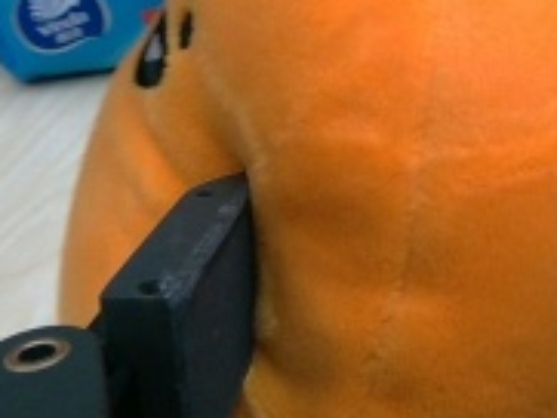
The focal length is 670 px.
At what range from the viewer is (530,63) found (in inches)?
2.66

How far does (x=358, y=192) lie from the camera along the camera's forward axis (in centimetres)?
7.1

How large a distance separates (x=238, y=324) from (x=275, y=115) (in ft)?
0.08

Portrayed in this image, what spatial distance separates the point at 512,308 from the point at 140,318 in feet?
0.12

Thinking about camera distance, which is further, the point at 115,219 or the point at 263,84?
the point at 115,219

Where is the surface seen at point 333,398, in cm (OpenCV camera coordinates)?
(0.6, 2.1, 7.4)

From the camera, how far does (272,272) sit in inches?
3.16

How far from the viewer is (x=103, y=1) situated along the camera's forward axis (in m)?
0.27

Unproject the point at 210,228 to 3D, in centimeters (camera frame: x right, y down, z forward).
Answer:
(-0.7, 0.2, 7.5)

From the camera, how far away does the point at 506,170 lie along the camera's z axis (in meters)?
0.07

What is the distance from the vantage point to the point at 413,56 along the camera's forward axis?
0.227ft

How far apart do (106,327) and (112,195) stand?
0.04m

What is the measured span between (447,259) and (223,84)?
0.114 feet

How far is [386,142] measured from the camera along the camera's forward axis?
7.0cm

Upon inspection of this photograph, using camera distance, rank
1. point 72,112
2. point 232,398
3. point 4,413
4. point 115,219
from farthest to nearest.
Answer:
point 72,112 > point 115,219 > point 232,398 > point 4,413

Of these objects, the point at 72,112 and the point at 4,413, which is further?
the point at 72,112

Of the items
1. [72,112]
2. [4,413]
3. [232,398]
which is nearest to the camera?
[4,413]

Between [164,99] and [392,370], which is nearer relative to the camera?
[392,370]

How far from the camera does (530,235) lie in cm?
6.8

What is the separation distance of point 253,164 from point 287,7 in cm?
1.9

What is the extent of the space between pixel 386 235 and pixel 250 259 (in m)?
0.02

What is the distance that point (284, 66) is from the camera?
0.08m

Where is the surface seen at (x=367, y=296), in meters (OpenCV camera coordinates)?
(0.010, 0.009, 0.072)
